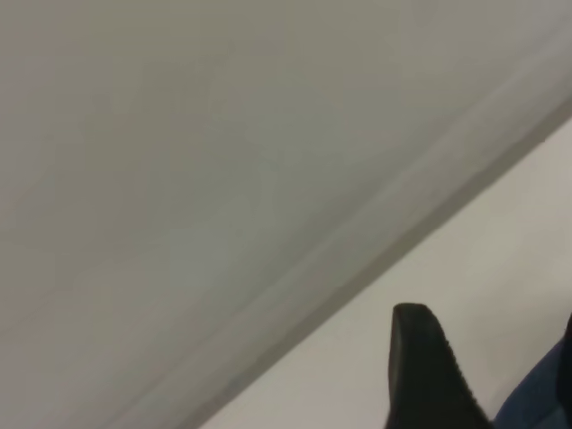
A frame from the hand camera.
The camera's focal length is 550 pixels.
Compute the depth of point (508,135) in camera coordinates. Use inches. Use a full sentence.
In this image, the depth of point (508,135) is roughly 24.7 inches.
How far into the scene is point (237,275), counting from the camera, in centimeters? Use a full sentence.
Along the camera's viewing axis, point (237,275) is 52.2 centimeters out.
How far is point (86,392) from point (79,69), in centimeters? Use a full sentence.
The vector from point (86,392) to point (79,69) has a length of 32.0 centimeters.
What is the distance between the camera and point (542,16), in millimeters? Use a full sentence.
From where the picture was taken, point (542,16) is about 530 millimeters away.
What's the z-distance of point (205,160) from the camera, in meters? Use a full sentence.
The distance between the lens and point (205,160) is 0.410 meters.
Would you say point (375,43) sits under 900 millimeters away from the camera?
yes
